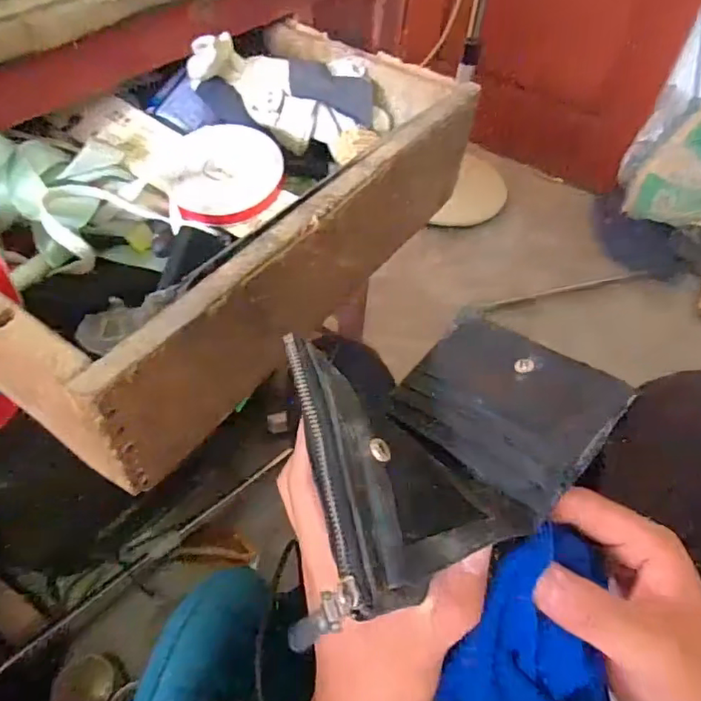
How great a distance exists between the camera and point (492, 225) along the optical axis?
64.04 inches

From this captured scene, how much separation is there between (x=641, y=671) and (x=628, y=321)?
1.450 m

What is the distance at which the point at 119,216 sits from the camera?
1.366ft

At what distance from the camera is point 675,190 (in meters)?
1.377

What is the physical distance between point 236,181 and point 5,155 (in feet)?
0.505

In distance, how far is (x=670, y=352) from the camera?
1470 millimetres

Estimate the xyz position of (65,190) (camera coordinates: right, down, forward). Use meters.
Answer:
(-0.192, -0.108, 0.375)

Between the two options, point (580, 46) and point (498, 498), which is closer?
point (498, 498)

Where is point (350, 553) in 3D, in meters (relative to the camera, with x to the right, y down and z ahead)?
(0.000, 0.072, 0.197)

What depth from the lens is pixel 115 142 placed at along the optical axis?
449 mm

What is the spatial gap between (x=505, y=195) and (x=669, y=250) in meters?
0.446

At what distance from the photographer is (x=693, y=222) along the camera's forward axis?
1.356 meters

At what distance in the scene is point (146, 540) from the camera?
0.891 m

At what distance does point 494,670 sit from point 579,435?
0.107 meters

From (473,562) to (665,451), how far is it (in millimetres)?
402

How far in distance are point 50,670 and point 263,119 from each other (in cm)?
77.2

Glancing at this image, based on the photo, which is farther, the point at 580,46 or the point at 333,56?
the point at 580,46

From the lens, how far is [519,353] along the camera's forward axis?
0.284 m

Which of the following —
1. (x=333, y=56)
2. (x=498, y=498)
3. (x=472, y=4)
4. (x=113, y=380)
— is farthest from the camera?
(x=472, y=4)

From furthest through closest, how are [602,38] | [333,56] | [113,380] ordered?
[602,38] → [333,56] → [113,380]

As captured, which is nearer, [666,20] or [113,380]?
[113,380]

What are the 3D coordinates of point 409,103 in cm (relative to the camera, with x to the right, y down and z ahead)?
(5.4, -22.7, 51.2)

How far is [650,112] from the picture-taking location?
1.433 meters
